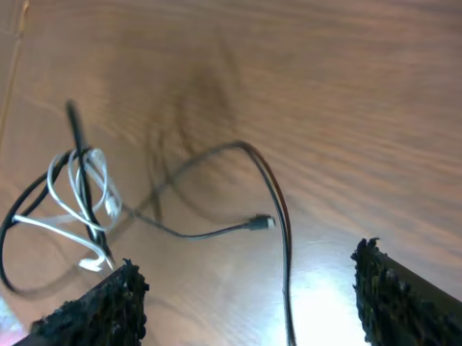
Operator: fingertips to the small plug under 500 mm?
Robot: Yes.
